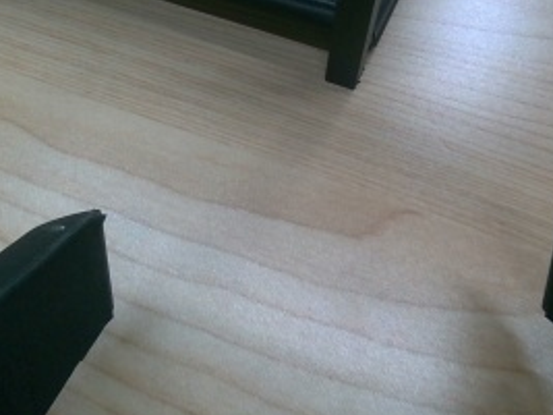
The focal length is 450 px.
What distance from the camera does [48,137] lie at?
5.03 inches

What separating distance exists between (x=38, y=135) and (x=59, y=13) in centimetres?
5.4

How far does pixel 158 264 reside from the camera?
0.109 meters

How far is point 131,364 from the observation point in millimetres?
98

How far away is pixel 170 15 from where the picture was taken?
6.08 inches

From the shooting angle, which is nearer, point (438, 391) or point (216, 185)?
point (438, 391)

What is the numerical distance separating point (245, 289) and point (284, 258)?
1.2 centimetres

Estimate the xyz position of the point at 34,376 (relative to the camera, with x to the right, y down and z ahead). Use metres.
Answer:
(-0.034, 0.024, 0.064)

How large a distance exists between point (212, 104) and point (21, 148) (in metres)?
0.054

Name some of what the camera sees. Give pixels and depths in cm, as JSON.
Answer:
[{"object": "rack leg", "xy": [353, 17], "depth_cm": 11.8}]

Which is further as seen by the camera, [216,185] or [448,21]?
[448,21]

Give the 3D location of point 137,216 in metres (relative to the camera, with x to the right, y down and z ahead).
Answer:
(-0.035, 0.002, 0.116)

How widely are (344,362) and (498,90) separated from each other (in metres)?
0.099

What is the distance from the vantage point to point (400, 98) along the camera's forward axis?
137mm

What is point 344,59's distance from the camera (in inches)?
5.13

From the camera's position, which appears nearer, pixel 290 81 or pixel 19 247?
pixel 19 247

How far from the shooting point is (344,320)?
10.3cm

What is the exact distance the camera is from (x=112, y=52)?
145mm
